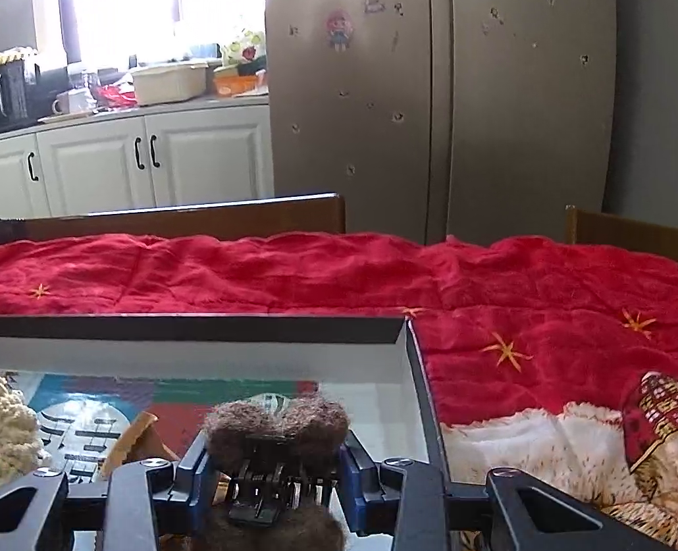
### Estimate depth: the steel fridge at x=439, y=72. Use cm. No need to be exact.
From the viewpoint of this photo, the steel fridge at x=439, y=72 is 112 cm away.

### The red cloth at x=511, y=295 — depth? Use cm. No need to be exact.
The range from the camera to the red cloth at x=511, y=295 is 34 cm.

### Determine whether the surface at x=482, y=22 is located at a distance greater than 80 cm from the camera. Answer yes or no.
Yes.

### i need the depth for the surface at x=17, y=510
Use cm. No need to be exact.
The z-distance from the camera to the surface at x=17, y=510 is 6 cm.

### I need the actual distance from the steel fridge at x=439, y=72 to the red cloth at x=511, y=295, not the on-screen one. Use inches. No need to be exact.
Taking depth into account, the steel fridge at x=439, y=72 and the red cloth at x=511, y=295 are 37 in apart.

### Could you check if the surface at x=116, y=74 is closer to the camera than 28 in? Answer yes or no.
No.

